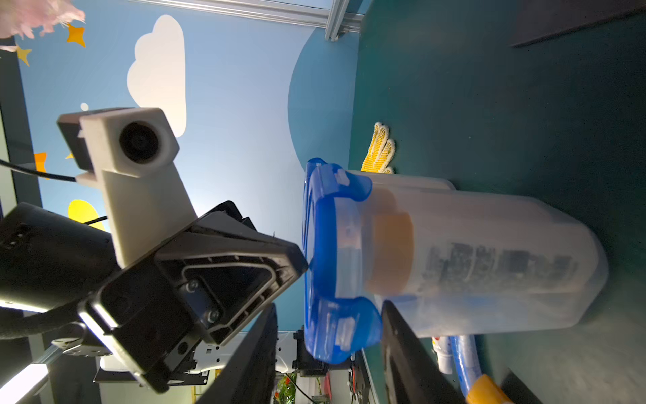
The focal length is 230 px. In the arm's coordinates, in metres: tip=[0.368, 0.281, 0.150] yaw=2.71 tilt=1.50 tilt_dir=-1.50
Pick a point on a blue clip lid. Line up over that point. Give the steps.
Blue clip lid: at (342, 320)
Where the gripper would land: (362, 319)
Gap right in the picture ≈ 0.005 m (measured parallel to the ground, though from here the point appears left of the landing spot)
Gap up in the picture ≈ -0.001 m
Picture right, in the arm's axes = (cos(yaw), sin(yaw)) = (cos(2.71), sin(2.71)) = (-0.908, 0.418)
Picture up, in the arm's axes = (-sin(yaw), cos(yaw)) = (-0.418, -0.908)
Move = gap right * picture right + gap up * picture up = 0.005 * (-0.908, 0.418) + (-0.001) * (-0.418, -0.908) = (-0.004, 0.003) m
New position = tip + move = (0.368, 0.281) + (-0.004, 0.003) = (0.364, 0.284) m
Length of the move = sqrt((-0.004)^2 + 0.003^2) = 0.005 m
Lined up before moving (within 0.02 m)? 0.005 < 0.02, so yes
